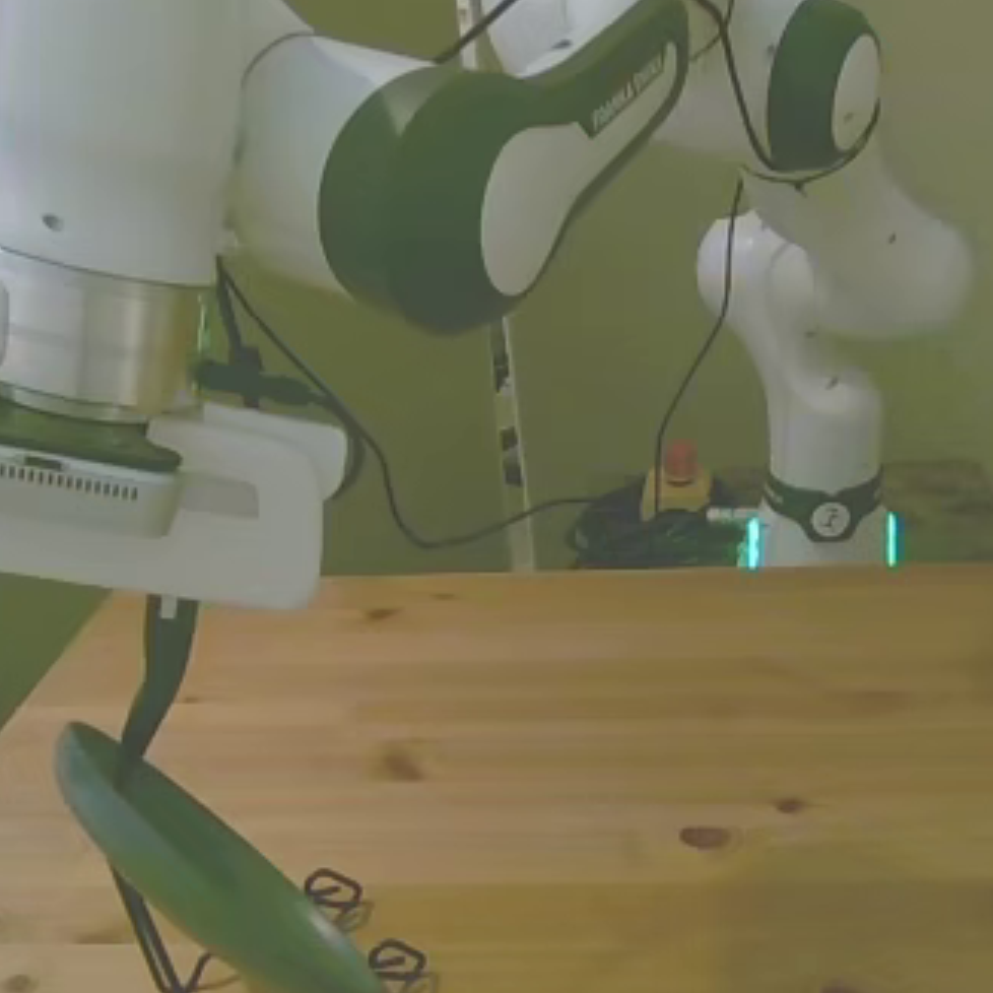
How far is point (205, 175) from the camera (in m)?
0.424
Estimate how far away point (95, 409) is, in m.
0.438
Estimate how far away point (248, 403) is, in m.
0.475
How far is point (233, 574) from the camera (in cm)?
48.6
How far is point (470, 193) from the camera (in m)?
0.427
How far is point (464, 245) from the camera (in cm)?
43.5
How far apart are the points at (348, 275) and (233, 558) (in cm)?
12.3
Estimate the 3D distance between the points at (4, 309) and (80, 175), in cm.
5.3
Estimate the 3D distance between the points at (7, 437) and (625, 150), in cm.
28.8
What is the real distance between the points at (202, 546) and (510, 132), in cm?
20.1
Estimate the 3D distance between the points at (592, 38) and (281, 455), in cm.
22.3
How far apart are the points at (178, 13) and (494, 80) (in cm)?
10.8
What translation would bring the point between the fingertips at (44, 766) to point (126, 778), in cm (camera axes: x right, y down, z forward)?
3.6, 0.5, 0.0
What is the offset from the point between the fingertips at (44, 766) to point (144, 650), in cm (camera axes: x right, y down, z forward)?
5.2, -5.0, -2.0
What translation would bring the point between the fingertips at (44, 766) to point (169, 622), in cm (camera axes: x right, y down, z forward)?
6.3, -6.2, -2.2
